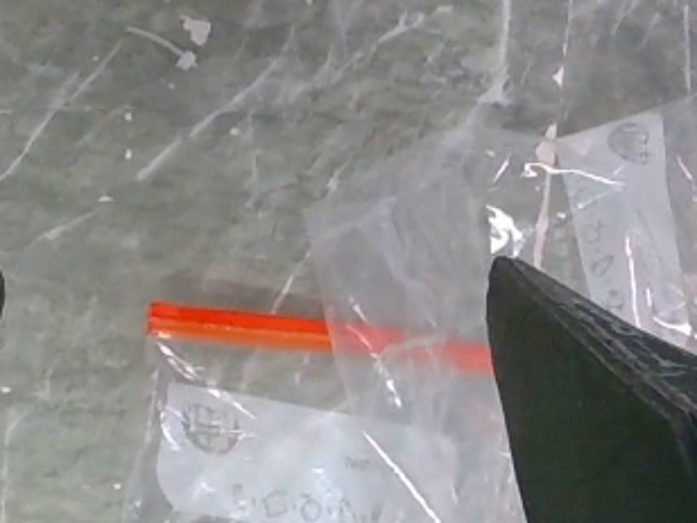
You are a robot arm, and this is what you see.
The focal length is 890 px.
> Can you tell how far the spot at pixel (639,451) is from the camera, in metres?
Estimated at 0.093m.
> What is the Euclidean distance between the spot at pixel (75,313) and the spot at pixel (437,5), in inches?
It's about 8.5in.
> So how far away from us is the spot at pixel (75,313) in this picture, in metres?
About 0.353m.
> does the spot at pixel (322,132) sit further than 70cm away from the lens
No.
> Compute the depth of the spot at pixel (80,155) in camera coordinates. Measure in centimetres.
It's about 35.3cm away.
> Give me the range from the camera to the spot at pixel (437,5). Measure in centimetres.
Looks like 41.3cm.
